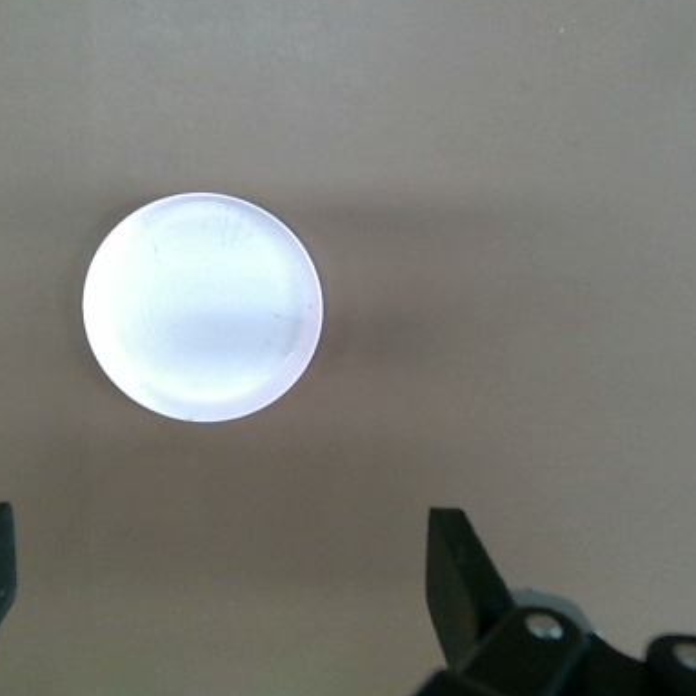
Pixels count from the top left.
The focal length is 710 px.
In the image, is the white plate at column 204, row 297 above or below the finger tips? above
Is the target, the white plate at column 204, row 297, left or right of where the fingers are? left
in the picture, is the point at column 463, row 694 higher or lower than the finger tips lower
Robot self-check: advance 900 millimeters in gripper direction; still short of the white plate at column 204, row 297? no
